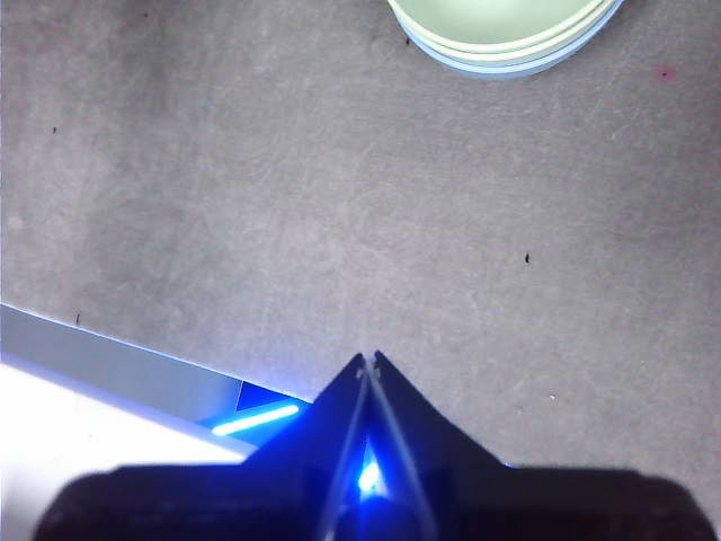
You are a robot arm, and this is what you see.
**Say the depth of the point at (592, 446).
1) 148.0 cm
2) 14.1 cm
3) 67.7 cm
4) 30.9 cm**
4

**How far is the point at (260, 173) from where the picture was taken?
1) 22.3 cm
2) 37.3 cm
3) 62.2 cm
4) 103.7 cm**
2

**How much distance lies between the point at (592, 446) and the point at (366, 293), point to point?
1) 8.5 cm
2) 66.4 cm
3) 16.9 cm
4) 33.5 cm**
3

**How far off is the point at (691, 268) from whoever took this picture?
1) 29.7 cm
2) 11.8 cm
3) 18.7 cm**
1

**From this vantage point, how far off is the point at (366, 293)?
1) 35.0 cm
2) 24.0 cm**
1

